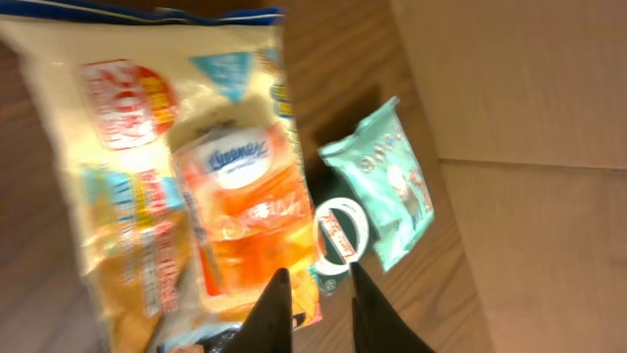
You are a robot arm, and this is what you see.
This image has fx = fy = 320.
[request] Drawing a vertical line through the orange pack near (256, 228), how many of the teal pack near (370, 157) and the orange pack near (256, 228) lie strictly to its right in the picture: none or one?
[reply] one
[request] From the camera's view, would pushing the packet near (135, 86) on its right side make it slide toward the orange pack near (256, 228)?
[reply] no
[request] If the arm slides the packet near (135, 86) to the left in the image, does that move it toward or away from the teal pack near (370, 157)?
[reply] away from
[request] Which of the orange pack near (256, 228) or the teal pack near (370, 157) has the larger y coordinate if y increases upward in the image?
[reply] the teal pack
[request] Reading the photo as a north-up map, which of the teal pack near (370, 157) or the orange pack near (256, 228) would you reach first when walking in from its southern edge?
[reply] the orange pack
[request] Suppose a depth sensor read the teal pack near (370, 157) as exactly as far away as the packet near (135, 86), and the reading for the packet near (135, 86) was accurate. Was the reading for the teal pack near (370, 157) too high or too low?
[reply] too low
